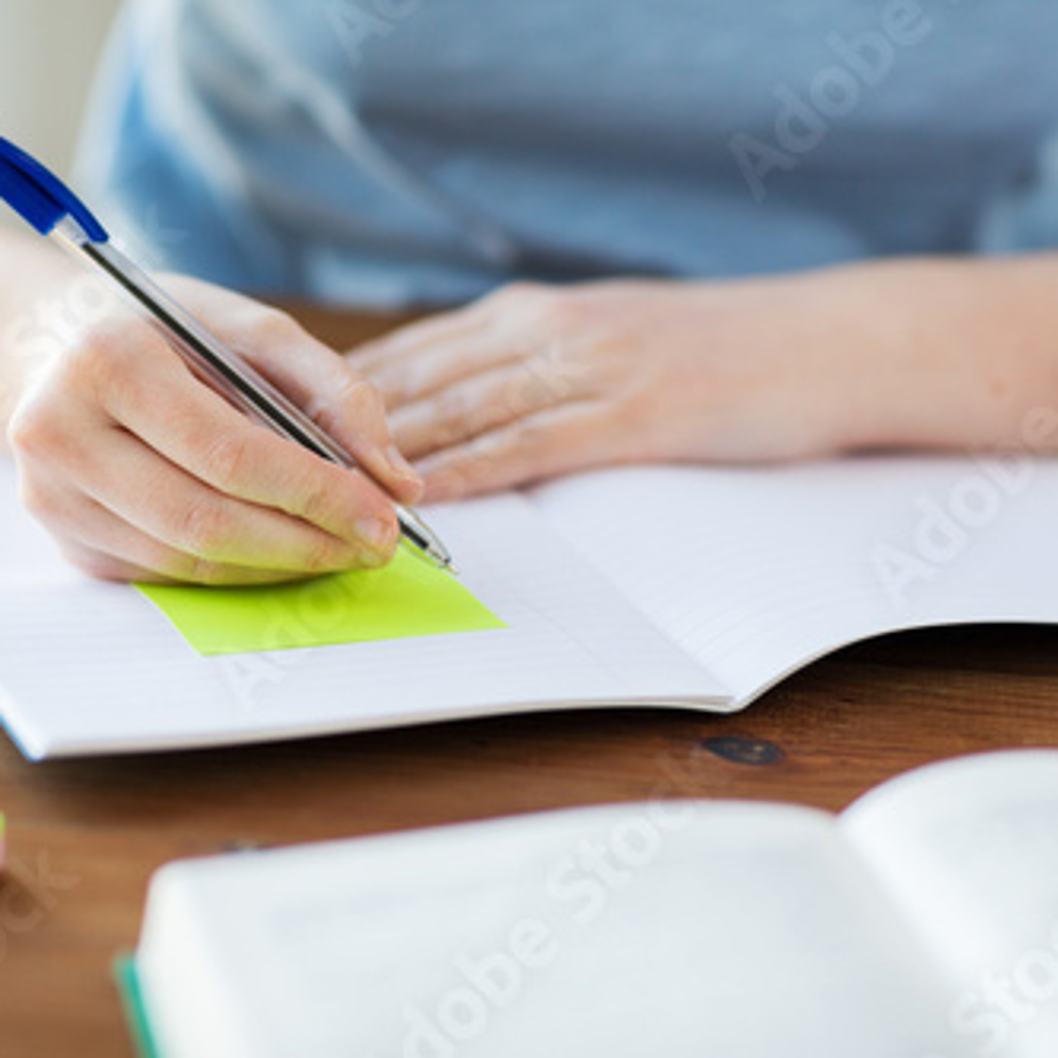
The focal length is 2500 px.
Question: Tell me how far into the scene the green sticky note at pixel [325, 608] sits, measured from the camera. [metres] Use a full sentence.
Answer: The green sticky note at pixel [325, 608] is at a depth of 0.589 meters.

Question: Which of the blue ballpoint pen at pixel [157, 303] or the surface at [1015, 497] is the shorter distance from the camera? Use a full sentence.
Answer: Of the surface at [1015, 497] and the blue ballpoint pen at pixel [157, 303], the one nearer the lens is the blue ballpoint pen at pixel [157, 303].

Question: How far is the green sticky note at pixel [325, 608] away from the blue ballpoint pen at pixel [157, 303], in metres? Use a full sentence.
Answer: The Euclidean distance from the green sticky note at pixel [325, 608] to the blue ballpoint pen at pixel [157, 303] measures 0.081 meters.

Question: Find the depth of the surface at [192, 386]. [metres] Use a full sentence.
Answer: The surface at [192, 386] has a depth from the camera of 0.580 meters.

